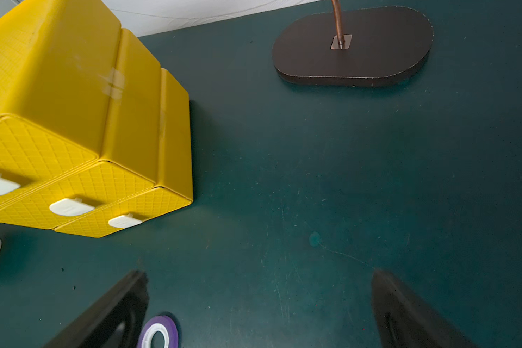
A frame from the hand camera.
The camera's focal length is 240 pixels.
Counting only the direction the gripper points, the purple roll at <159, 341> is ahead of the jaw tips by 3.8in.
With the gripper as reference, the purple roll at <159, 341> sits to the left.
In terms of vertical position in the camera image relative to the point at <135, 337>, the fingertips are further up.
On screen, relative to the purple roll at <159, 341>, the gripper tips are higher.
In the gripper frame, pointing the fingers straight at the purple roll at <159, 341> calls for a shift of 4.5in to the left and 9.0in down.
